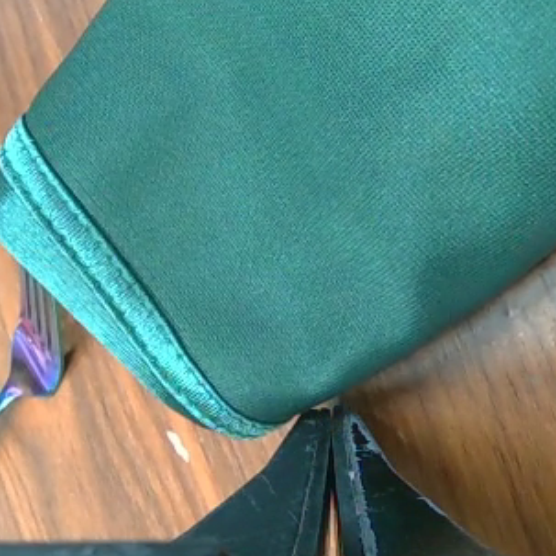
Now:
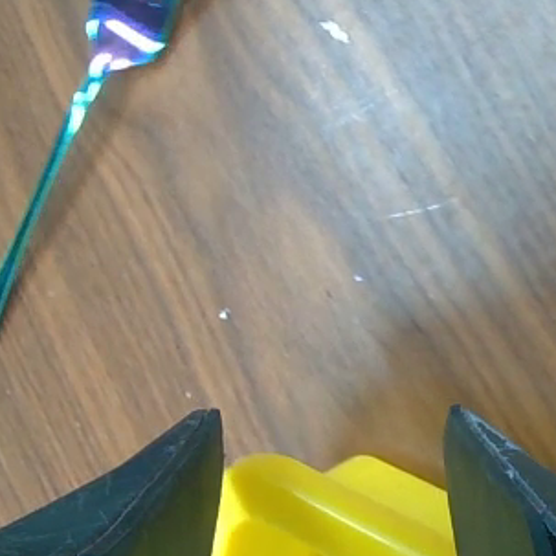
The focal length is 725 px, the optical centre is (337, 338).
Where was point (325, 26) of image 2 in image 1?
[170, 436]
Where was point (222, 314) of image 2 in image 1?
out of view
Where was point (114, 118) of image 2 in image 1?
[9, 429]
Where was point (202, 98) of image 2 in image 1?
[74, 448]
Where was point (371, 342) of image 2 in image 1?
out of view
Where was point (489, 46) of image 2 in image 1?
hidden
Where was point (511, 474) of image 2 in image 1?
on the gripper
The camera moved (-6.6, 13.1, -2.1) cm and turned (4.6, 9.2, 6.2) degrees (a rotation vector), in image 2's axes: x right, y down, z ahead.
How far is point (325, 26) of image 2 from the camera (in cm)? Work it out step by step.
Same point in image 1: (170, 436)
Lens distortion: small
With the camera's turn undone = (170, 436) rotated by (-4.6, -9.2, -6.2) degrees = (54, 528)
Disparity in y = 528 - 26 = 502 px
Pixels from centre = 528 - 338 = 190 px
Depth = (focal length × move down - pixels from centre × move ahead) / disparity = (725 × 13.1 - 190 × (-2.1)) / 502 = (9497.5 - (-399)) / 502 = 9896.5 / 502 = 19.7 cm
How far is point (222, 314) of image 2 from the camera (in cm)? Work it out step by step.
Same point in image 1: out of view, so can't triangulate
Depth by eye ≈ 22.5 cm
